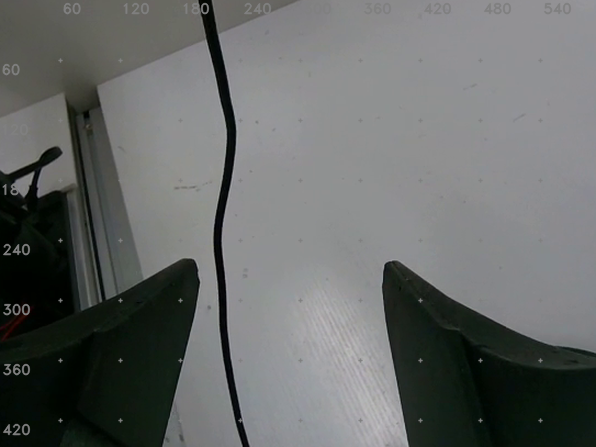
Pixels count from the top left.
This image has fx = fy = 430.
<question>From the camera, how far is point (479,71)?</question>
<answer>About 17.7 inches</answer>
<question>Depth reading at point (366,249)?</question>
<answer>About 13.8 inches</answer>
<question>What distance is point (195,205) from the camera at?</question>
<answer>About 16.5 inches</answer>
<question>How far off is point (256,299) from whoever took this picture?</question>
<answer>About 13.6 inches</answer>
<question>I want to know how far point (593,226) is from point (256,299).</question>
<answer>About 10.5 inches</answer>
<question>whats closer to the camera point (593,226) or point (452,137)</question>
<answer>Point (593,226)</answer>
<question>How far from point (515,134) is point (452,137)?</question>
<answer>About 2.2 inches</answer>
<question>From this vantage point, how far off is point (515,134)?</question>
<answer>About 15.4 inches</answer>
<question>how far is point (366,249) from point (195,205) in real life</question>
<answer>About 6.8 inches</answer>
